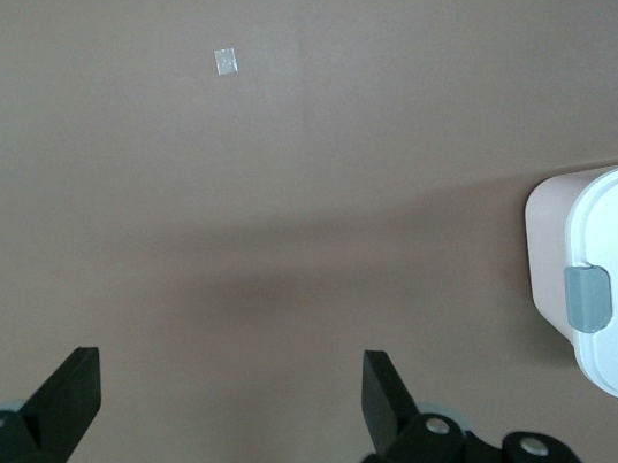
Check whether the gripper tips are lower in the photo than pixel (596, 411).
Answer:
no
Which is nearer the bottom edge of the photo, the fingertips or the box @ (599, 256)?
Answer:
the fingertips
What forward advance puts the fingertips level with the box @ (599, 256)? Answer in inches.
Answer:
about 10.0 in
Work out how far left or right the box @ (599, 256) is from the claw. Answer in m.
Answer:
right: 0.330 m
